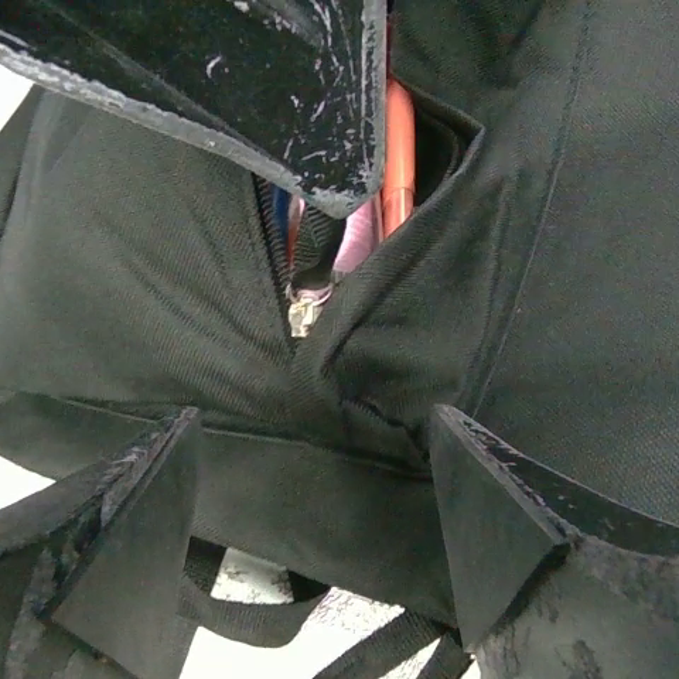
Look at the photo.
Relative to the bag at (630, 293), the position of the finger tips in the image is lower.
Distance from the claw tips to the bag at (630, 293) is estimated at 107 mm.
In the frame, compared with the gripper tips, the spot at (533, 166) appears higher.
